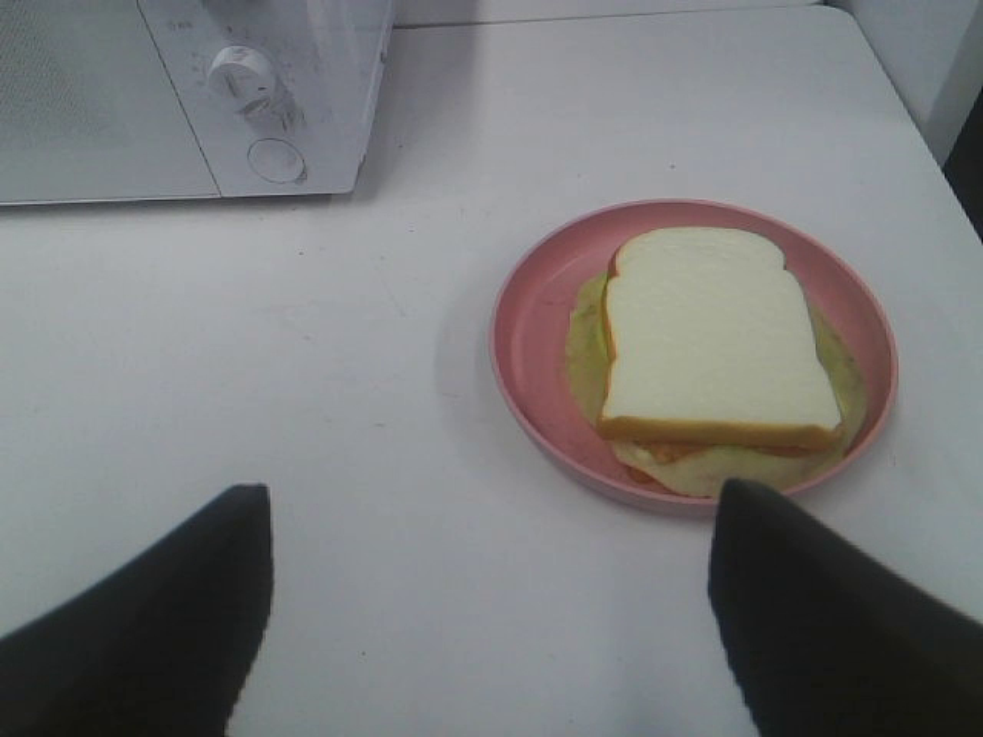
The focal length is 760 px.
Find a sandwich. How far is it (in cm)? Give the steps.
Location: (711, 376)
Edges: (624, 244), (784, 485)
Size in the image = √((784 − 624)² + (485 − 244)²) = 289 px
True size ≈ 14.9 cm
Depth = focal length × true size / size in the image = 760 × 14.9 / 289 = 39.2 cm
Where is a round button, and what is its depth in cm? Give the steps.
Location: (274, 160)
Edges: (249, 160), (303, 160)
Size in the image = 303 − 249 = 54 px
True size ≈ 3.5 cm
Depth = focal length × true size / size in the image = 760 × 3.5 / 54 = 49.3 cm
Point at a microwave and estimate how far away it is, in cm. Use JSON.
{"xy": [134, 99], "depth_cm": 47.5}
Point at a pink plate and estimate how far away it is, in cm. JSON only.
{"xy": [538, 298], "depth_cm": 46.1}
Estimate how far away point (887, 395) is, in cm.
38.5
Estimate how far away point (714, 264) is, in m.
0.414
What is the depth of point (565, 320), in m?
0.453
